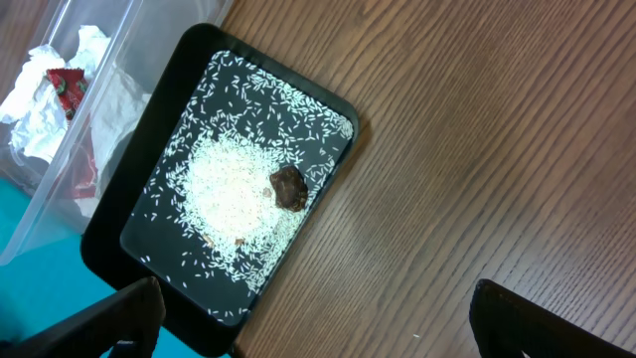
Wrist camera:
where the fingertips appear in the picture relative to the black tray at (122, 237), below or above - below
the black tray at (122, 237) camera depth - 36 cm
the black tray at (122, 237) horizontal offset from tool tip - left: 22 cm
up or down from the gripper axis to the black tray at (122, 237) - down
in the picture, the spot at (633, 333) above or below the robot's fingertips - below
